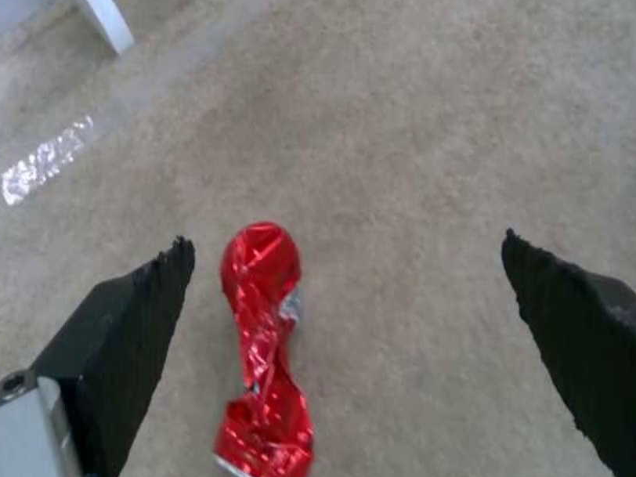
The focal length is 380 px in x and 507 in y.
(1) For this image, determine the depth of the surface at x=139, y=458.
Solution: 0.241 m
(2) What's the depth to the red can @ x=264, y=355?
Solution: 0.206 m
(3) Could you estimate how far the surface at x=114, y=139 is from the camera?
Solution: 0.391 m
(4) depth from camera for the surface at x=399, y=435
Solution: 0.222 m
(5) Would you say the surface at x=478, y=23 is behind the surface at x=598, y=338, depth-wise, from the camera's view?
Solution: yes
(6) Tell me the distance between the red can @ x=264, y=355 and the surface at x=399, y=435.
Solution: 0.088 m
(7) Where along the depth axis is the surface at x=24, y=259, counting from the camera?
Solution: 0.337 m
(8) Work out how far the surface at x=24, y=259 is from the surface at x=598, y=338.
Solution: 0.411 m
